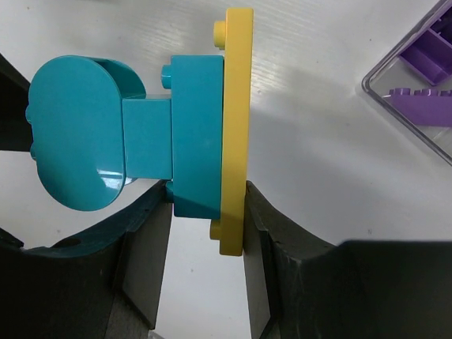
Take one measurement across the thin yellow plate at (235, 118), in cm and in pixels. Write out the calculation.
Actual size ≈ 9.4 cm
Edge pixels: (228, 254), (234, 8)
Apparent size = √((234 − 228)² + (254 − 8)²) = 246 px
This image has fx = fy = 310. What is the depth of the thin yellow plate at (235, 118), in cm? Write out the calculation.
Distance from the camera = focal length × actual size ÷ apparent size = 310 × 9.4 ÷ 246 = 11.8 cm
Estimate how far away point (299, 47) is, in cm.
24.2
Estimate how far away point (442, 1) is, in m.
0.21
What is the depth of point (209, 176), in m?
0.12
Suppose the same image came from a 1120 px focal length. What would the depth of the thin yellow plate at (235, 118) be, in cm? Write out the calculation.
Distance from the camera = focal length × actual size ÷ apparent size = 1120 × 9.4 ÷ 246 = 42.8 cm
